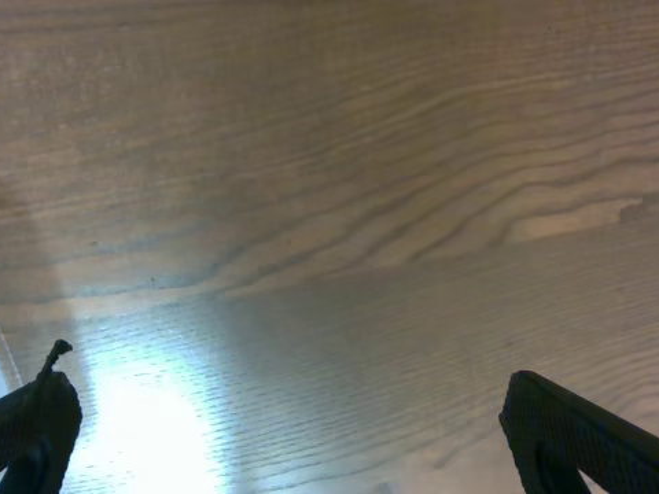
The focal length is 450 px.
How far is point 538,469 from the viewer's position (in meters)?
0.087

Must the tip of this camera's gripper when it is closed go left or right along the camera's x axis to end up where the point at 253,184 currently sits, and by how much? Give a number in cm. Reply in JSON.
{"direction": "left", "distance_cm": 4.5}

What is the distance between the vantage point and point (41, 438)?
7.8 cm

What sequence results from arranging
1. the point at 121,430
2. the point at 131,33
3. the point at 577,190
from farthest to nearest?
the point at 577,190 → the point at 121,430 → the point at 131,33

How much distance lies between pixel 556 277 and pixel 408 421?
6.57 inches

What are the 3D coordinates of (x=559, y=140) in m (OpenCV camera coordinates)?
(0.175, -0.081, 0.357)

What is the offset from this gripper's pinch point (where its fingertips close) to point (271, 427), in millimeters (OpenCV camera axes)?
(-36, 106, 248)

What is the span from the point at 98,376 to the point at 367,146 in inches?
10.08

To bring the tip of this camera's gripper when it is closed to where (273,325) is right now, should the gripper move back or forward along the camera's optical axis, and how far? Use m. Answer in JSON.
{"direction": "forward", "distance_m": 0.236}

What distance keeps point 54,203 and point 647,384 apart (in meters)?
0.502

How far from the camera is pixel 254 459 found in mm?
344

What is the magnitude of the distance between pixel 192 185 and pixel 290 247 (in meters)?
0.082

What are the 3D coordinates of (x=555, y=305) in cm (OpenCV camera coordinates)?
(18.2, 4.7, 38.0)

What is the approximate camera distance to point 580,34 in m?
0.347

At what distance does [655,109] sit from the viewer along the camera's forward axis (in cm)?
37.0

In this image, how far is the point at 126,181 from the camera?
291 mm

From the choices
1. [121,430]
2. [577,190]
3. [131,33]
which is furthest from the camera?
[577,190]

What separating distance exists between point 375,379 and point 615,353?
0.212 metres

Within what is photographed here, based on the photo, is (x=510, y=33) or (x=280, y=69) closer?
(x=280, y=69)

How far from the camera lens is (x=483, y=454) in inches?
15.31

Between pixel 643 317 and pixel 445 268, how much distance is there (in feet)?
0.613

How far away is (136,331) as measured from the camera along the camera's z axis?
1.011ft

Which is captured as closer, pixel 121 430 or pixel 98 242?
pixel 98 242

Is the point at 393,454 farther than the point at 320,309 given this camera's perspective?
Yes

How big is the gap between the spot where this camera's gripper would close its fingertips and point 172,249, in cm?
23.6

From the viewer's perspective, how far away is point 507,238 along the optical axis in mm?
360

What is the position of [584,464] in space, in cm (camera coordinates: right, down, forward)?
(4.0, 3.5, 7.4)
